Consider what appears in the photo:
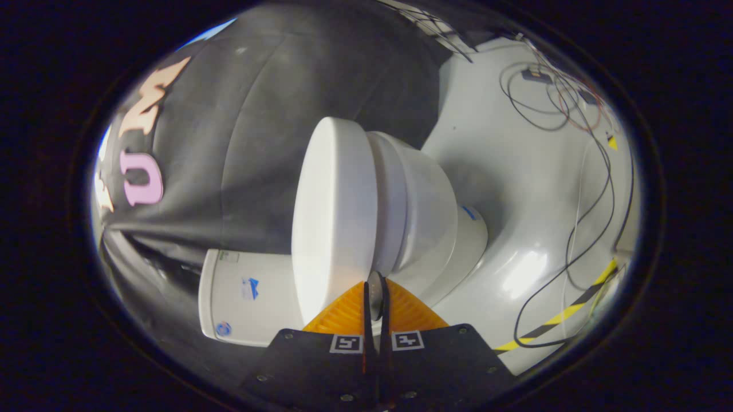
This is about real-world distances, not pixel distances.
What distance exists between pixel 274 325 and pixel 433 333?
1.402 ft

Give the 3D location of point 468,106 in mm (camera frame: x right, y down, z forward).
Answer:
(342, -435, 497)

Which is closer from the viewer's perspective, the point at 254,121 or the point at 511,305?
the point at 511,305

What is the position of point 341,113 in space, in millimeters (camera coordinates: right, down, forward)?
(-98, -366, 514)

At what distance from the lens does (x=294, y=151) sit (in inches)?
21.72

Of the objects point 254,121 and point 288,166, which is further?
point 288,166

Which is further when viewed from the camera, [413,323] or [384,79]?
[384,79]

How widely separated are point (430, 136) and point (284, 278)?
0.77m

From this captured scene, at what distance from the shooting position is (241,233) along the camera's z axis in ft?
2.28

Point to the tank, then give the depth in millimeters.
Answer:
(246,294), 353 millimeters

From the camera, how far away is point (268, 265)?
472mm

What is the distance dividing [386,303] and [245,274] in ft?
1.59

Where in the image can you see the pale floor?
[515, 189]

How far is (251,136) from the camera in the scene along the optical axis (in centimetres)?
45.7

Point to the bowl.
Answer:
(424, 212)

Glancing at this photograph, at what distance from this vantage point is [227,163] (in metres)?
0.48

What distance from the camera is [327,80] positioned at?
41.7 cm

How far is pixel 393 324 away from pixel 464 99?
0.79m

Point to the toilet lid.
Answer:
[329,212]

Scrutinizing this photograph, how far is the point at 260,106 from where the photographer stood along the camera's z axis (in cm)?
39.9

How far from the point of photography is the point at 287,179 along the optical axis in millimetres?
615
